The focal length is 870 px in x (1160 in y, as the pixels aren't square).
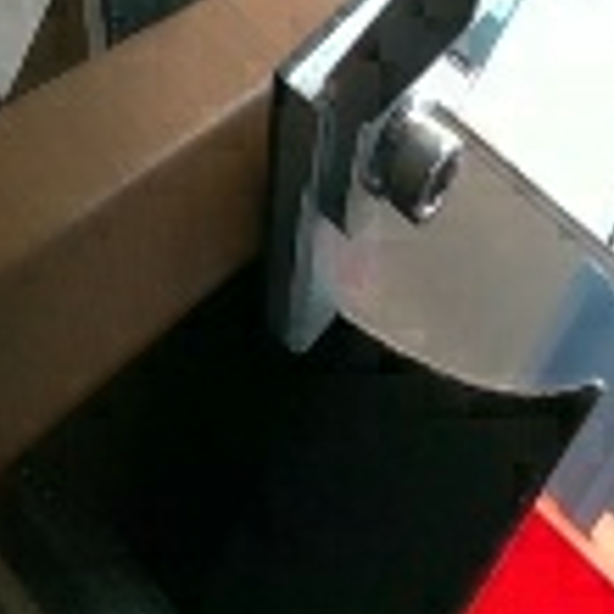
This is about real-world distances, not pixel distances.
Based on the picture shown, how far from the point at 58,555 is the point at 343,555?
0.05 metres

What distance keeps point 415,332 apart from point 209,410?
1.437 feet

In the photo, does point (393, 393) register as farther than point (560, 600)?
No

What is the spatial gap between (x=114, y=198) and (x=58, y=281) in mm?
10

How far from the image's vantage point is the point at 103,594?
5.55 inches

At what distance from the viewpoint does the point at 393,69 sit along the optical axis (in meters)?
0.12

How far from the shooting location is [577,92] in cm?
208.1

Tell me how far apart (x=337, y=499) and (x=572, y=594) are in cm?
11.2

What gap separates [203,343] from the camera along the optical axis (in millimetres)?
157

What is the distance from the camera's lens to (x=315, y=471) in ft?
0.49

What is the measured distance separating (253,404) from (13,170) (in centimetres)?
6.3

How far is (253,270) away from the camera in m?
0.15

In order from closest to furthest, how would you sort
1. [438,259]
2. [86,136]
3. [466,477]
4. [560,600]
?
[86,136] < [466,477] < [560,600] < [438,259]

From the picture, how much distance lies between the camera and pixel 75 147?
107mm

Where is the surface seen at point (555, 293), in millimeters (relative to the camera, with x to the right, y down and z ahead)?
(153, -6, 571)

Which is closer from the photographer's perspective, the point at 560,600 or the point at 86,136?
the point at 86,136

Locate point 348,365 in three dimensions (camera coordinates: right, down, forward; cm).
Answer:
(0.7, 0.8, 14.9)

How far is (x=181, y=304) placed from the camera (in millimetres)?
120

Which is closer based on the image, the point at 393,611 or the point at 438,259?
the point at 393,611

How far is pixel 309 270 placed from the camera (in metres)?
0.13

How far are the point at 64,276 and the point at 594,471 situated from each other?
20.5 centimetres

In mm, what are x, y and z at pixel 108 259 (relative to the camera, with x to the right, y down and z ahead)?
(-24, -4, 106)

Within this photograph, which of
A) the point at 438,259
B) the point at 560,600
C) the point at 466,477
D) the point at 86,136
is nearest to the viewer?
the point at 86,136
